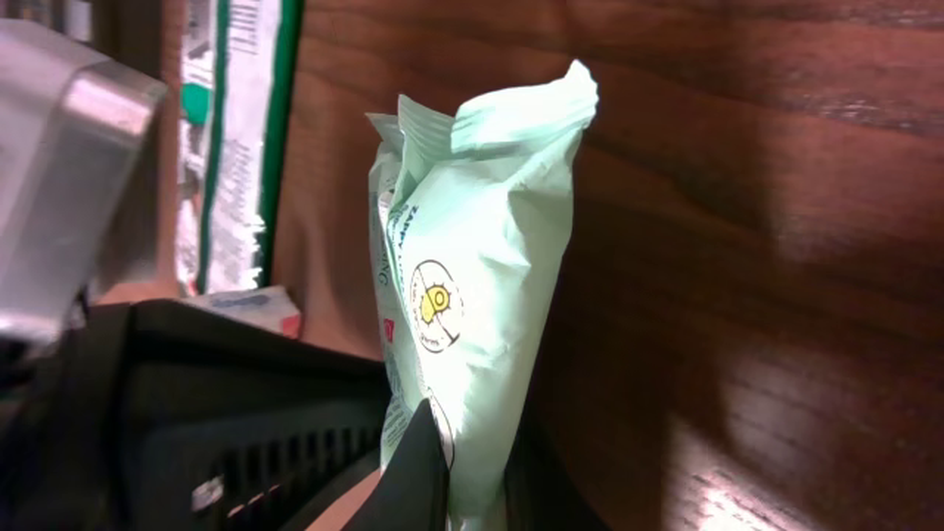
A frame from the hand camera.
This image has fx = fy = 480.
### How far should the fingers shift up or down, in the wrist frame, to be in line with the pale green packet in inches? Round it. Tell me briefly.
Target offset 2 inches up.

